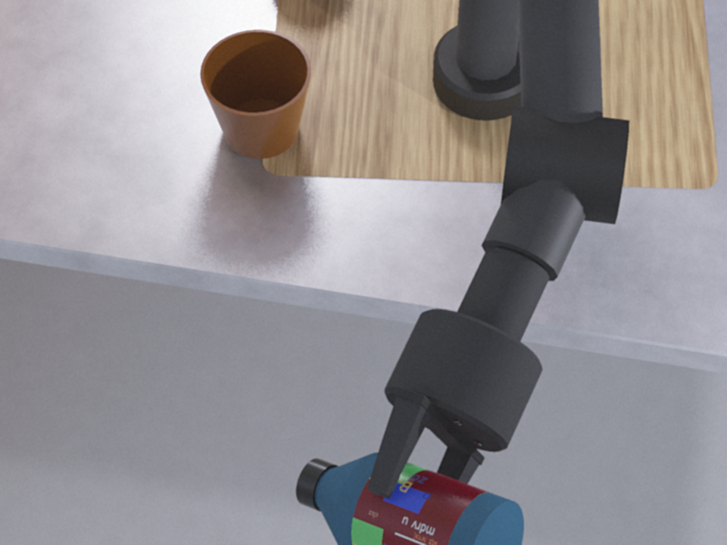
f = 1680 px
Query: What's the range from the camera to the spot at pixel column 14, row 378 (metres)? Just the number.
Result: 2.1
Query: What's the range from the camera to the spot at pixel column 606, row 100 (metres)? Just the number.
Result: 1.4
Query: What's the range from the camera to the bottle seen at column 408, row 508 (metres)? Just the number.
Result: 1.0
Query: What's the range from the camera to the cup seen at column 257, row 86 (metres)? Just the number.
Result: 1.4
